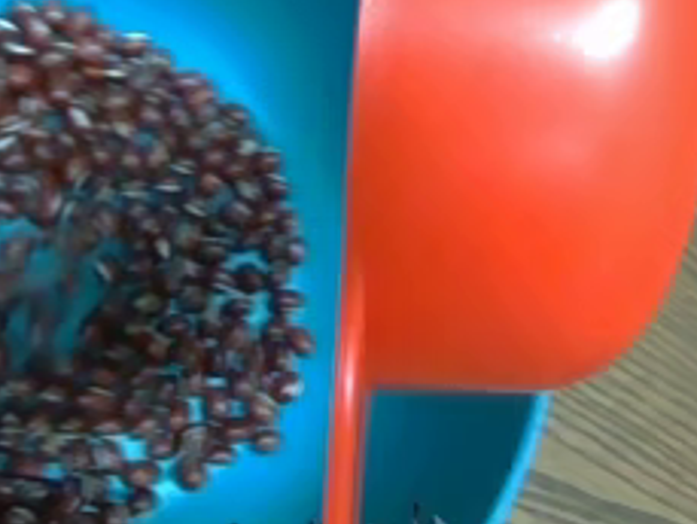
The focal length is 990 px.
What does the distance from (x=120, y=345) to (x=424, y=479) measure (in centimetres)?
7.0

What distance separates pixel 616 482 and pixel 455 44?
0.256m

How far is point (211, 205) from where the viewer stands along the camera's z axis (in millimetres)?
223

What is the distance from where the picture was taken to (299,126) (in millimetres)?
231

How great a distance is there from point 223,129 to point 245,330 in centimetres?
4.6

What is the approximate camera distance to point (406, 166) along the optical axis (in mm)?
84

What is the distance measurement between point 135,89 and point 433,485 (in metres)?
0.106

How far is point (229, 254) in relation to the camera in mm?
224

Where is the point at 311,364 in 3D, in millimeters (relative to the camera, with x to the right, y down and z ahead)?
(-8, 23, 229)

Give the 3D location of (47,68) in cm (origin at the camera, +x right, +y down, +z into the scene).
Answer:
(-6.4, -4.1, 21.1)

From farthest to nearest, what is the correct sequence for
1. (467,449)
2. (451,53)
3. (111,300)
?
1. (111,300)
2. (467,449)
3. (451,53)

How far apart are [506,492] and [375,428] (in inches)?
1.63

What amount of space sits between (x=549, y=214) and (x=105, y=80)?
0.501 ft

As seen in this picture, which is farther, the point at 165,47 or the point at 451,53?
the point at 165,47

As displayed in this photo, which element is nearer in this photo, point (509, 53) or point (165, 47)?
point (509, 53)

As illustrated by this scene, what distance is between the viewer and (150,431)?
0.210 m

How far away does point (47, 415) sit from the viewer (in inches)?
7.94

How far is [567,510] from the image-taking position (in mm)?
301

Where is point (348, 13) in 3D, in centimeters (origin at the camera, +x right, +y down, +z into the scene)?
(0.0, -5.2, 20.6)

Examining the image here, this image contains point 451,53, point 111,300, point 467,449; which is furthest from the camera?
point 111,300

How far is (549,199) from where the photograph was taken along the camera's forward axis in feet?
0.277

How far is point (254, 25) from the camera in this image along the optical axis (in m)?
0.223
